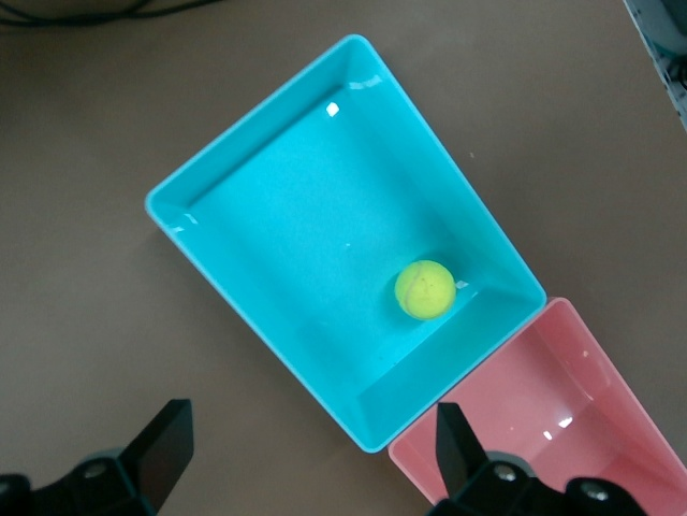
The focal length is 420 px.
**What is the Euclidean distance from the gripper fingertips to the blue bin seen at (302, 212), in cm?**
32.7 cm

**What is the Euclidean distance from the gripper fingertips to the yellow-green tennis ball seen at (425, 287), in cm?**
29.5 cm

